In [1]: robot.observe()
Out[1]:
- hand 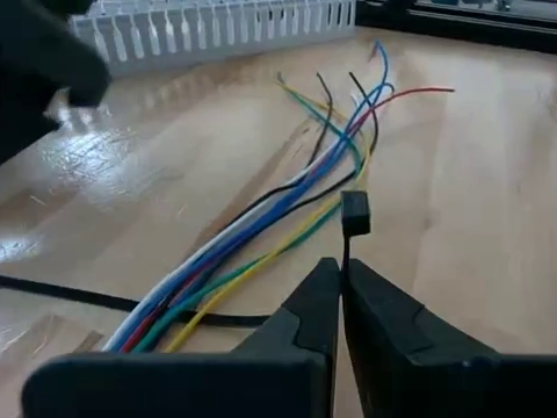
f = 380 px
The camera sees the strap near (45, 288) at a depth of 169 mm.
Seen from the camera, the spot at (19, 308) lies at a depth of 162 mm.
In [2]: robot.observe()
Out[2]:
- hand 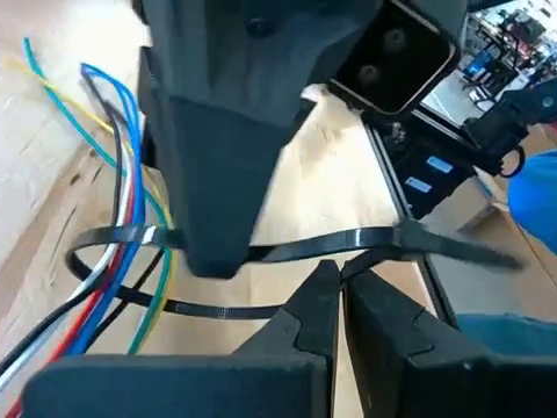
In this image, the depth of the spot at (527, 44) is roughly 2992 mm.
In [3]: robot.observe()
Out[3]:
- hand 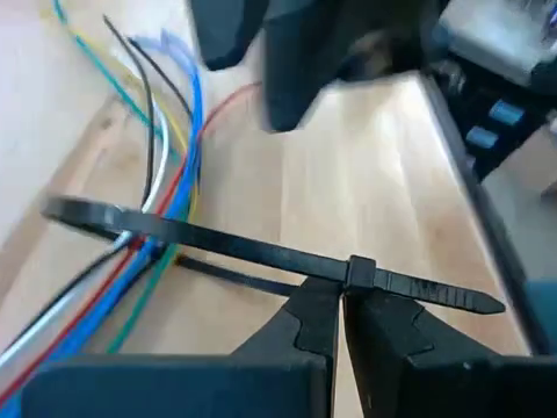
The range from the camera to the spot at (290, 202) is 190 mm.
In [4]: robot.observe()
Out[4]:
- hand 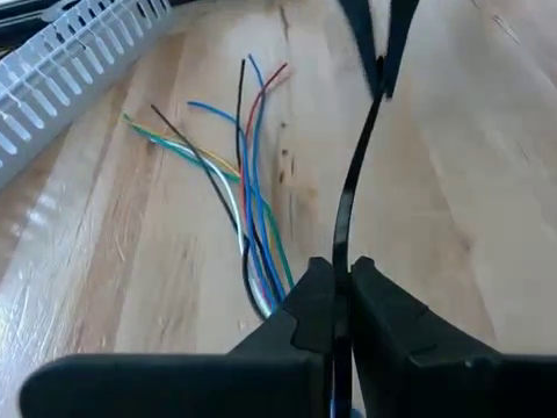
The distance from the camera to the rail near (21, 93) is 299 mm.
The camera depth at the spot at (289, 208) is 224 mm.
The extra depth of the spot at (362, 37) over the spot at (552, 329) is 75 mm.
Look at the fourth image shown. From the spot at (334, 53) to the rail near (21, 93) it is 246 mm.
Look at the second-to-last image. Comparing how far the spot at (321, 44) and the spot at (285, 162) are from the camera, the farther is the spot at (285, 162).
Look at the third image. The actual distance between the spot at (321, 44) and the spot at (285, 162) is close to 88 mm.
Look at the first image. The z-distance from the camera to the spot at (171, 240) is 190 mm.
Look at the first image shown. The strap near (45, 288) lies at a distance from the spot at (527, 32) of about 509 mm.
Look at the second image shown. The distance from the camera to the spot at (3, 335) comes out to 130 mm.
